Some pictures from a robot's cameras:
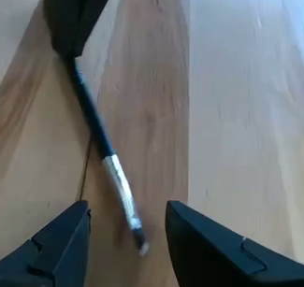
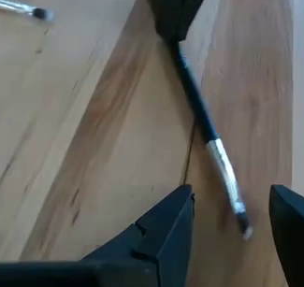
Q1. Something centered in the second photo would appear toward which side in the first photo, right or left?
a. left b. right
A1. a

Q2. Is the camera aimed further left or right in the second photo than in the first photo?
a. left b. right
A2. a

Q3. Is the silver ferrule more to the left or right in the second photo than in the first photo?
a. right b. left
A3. a

